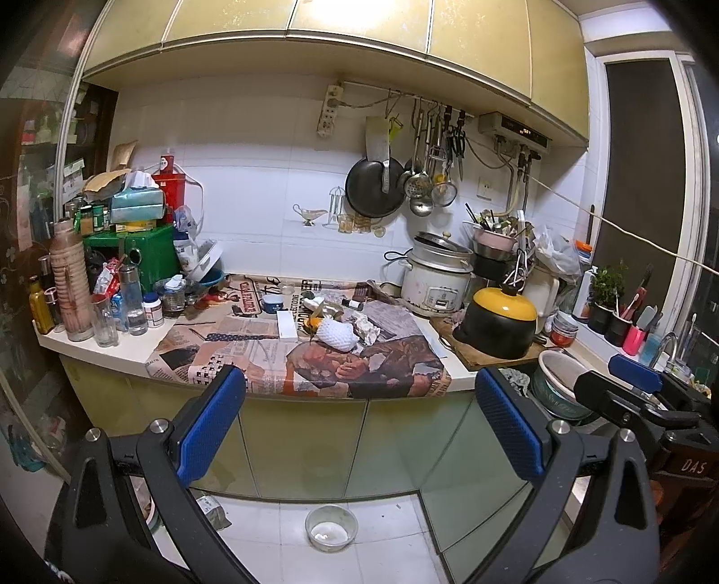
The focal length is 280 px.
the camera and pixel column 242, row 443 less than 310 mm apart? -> no
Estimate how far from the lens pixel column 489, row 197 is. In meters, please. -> around 1.074 m
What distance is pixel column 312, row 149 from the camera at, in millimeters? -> around 893 mm
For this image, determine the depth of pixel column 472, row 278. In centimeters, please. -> around 109.7 cm
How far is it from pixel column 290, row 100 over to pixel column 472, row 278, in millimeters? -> around 1002 mm
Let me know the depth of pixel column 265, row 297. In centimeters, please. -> around 83.6 cm
